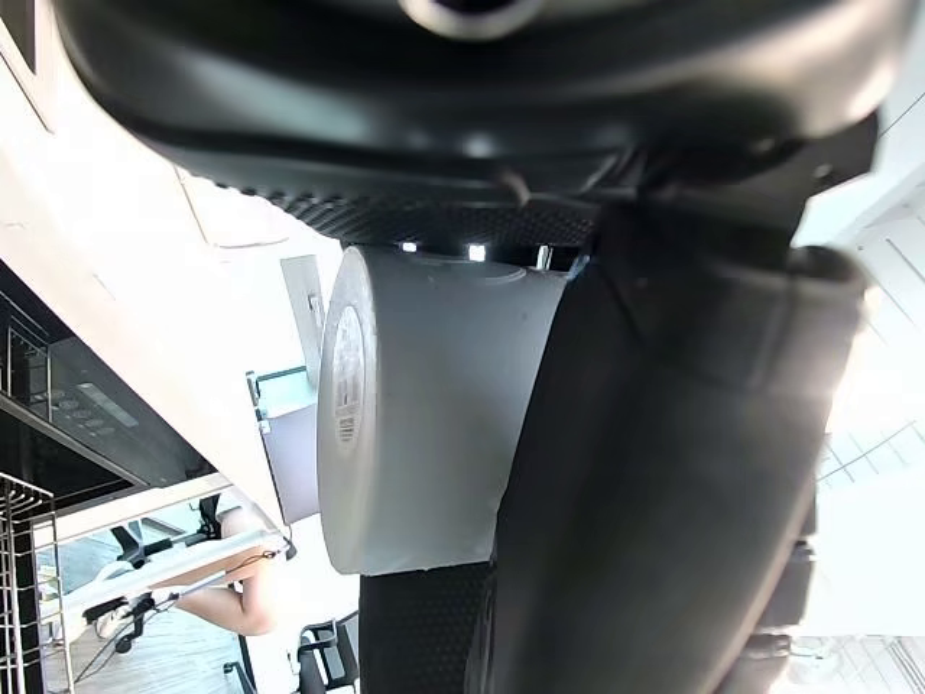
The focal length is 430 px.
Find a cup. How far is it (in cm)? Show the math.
Pixel: (435, 418)
Endpoints: (407, 570), (451, 260)
Size in the image = sqrt((451 - 407)**2 + (570 - 260)**2) = 313 px
True size ~ 5.5 cm
Distance from the camera = focal length * true size / size in the image = 430 * 5.5 / 313 = 7.6 cm
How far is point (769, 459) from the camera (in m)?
0.047
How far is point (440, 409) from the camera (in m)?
0.072
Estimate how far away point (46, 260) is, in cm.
26.7
